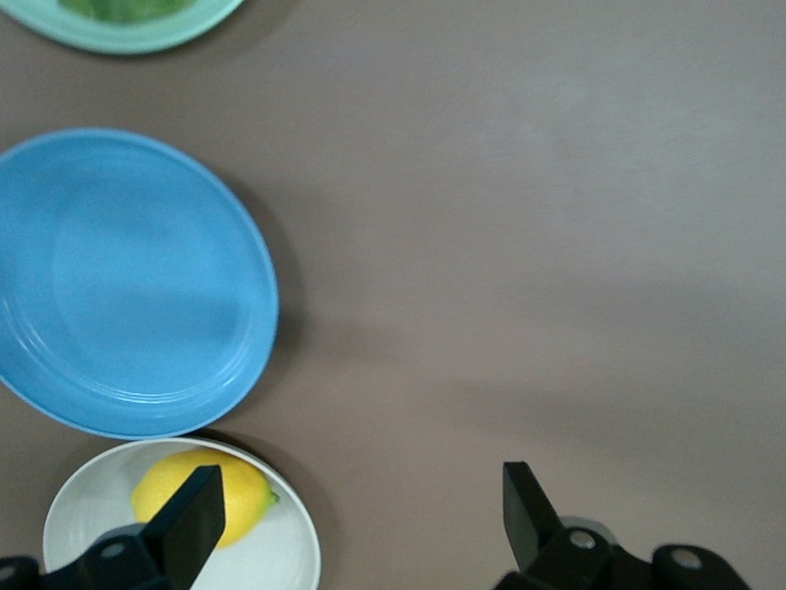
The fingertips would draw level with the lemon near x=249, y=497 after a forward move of 0.149 m.
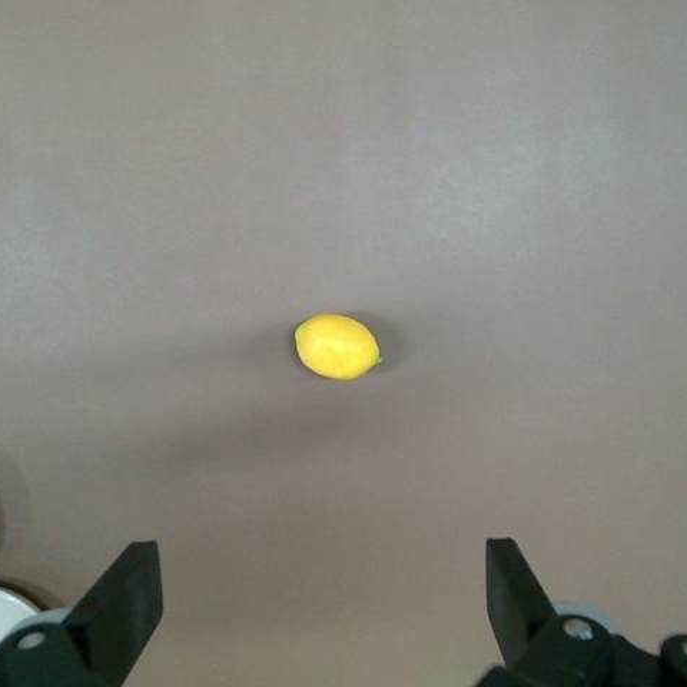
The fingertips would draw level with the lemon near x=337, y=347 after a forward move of 0.381 m.
